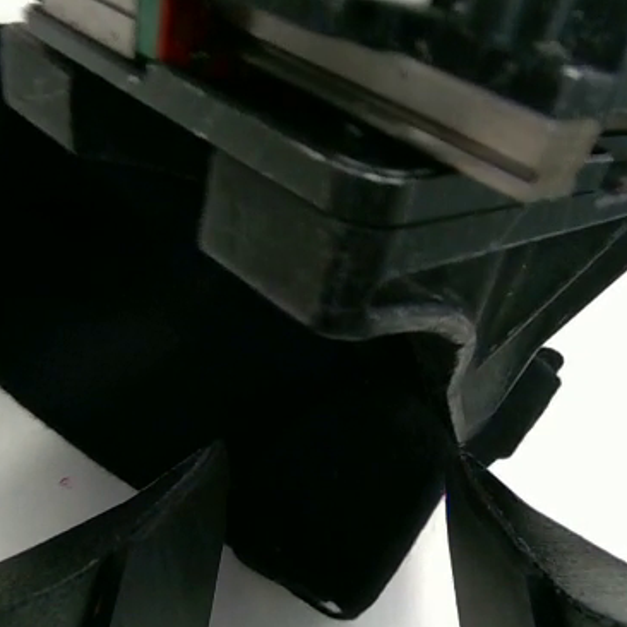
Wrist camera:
distance from camera to the black sock near column 124, row 346: 0.16 metres
the black sock near column 124, row 346 left/right of gripper: left
